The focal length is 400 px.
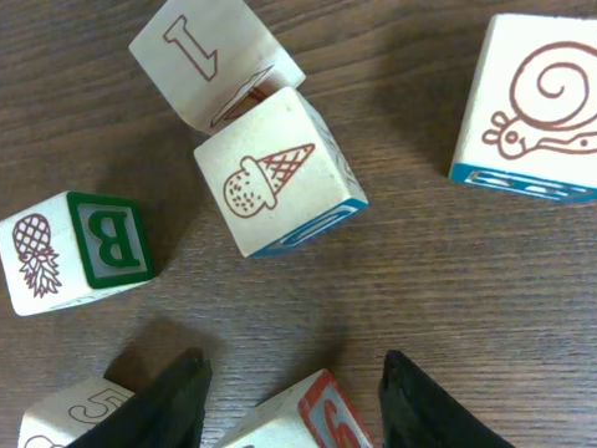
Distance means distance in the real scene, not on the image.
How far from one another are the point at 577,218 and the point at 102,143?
15.3 cm

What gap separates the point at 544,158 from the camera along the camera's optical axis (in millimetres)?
78

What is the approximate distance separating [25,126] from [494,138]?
17.1cm

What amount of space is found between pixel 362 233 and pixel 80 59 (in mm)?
126

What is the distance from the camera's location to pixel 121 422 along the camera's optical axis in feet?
0.197

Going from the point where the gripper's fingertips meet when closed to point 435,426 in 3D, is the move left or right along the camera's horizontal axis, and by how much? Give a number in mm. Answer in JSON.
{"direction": "right", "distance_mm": 23}

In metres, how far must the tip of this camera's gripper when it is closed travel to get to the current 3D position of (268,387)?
0.037

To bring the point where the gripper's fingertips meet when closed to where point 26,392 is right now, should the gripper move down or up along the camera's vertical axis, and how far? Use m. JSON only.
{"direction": "down", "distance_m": 0.033}

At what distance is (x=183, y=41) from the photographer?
10.2 centimetres

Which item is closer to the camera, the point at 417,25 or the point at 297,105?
the point at 297,105

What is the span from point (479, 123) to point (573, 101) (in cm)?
1.7

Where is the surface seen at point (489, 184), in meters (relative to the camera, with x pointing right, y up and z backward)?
(0.048, 0.010, -0.103)

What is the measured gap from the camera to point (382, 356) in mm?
116

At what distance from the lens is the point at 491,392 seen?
0.108 metres

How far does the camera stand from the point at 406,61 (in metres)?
0.116

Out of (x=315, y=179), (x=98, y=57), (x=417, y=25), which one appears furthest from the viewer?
(x=98, y=57)

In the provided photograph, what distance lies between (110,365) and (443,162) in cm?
13.3

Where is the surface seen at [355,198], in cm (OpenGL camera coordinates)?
(1.3, 0.6, -9.5)

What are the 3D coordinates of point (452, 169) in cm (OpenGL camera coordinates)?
(3.6, 1.3, -9.4)

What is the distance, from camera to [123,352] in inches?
5.65

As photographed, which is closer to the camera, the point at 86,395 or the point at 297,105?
the point at 297,105

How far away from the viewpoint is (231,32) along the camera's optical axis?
0.322 feet

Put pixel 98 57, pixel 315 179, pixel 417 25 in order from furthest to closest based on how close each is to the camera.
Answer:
1. pixel 98 57
2. pixel 417 25
3. pixel 315 179

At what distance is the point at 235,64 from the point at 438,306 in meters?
0.083

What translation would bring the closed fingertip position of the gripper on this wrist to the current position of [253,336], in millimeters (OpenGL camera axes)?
(-13, -1, -34)

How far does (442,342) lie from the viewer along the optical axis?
11.2 centimetres

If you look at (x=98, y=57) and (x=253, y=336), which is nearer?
(x=253, y=336)
